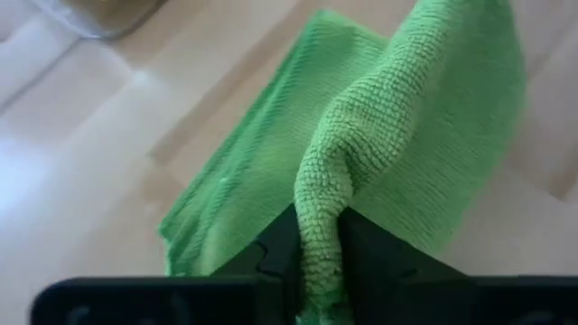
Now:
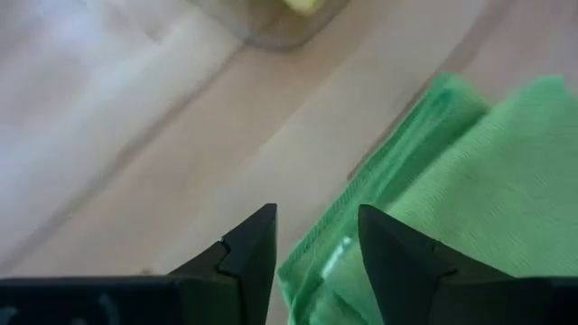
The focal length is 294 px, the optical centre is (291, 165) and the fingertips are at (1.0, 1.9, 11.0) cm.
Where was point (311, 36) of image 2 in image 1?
[139, 25]
